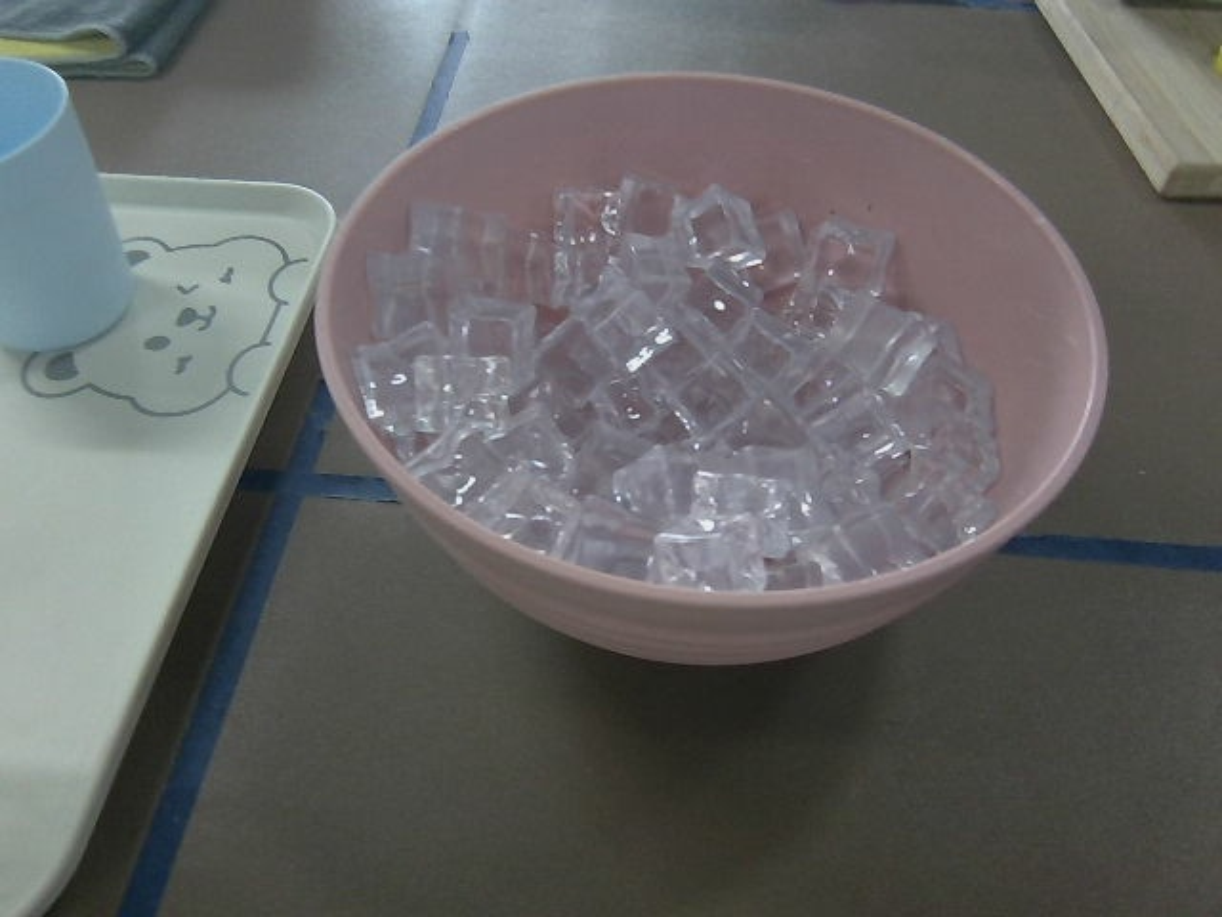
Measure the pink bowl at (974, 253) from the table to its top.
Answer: 0.095m
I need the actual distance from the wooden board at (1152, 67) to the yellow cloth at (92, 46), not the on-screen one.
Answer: 0.560m
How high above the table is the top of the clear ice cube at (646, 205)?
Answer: 0.068m
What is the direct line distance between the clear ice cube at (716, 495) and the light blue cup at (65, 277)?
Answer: 0.265m
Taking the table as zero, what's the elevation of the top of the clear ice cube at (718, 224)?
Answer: 0.071m
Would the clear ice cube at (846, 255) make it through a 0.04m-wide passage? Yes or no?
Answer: yes
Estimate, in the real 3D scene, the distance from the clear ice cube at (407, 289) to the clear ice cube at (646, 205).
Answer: 0.096m
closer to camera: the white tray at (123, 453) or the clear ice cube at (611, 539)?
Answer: the clear ice cube
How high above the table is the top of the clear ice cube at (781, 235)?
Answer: 0.060m
